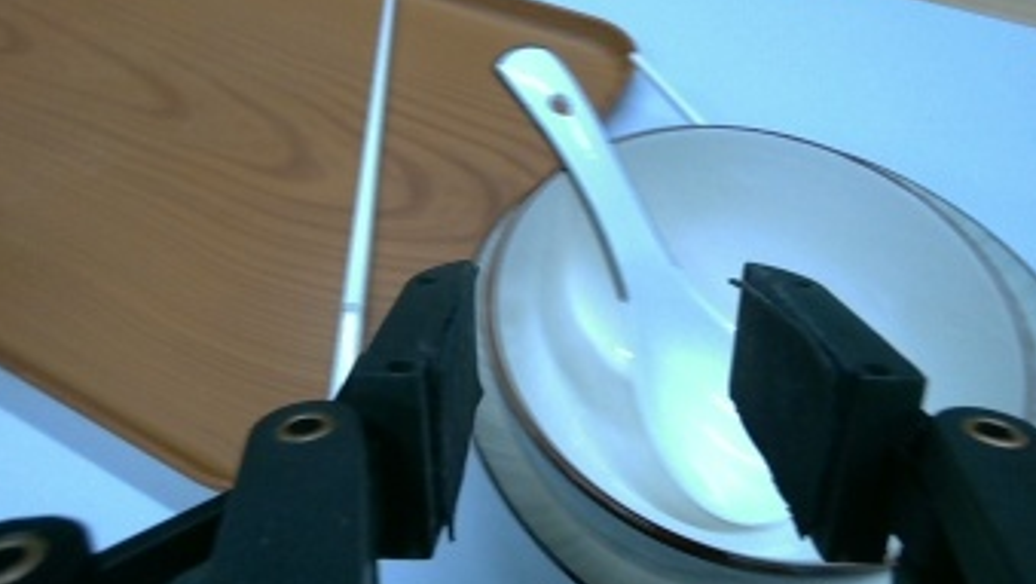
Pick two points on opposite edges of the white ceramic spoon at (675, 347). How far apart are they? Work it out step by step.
Real size ≈ 12.5 cm
Endpoints: (554, 57), (749, 525)
Apparent size = √((749 - 554)² + (525 - 57)²) = 507 px
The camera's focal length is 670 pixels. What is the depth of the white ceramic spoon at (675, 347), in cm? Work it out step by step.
Distance = focal length × real size / apparent size = 670 × 12.5 / 507 = 16.5 cm
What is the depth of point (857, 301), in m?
0.178
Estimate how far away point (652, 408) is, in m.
0.164
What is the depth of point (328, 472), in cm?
6.3
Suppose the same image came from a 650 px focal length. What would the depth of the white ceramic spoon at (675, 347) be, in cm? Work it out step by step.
Distance = focal length × real size / apparent size = 650 × 12.5 / 507 = 16.0 cm
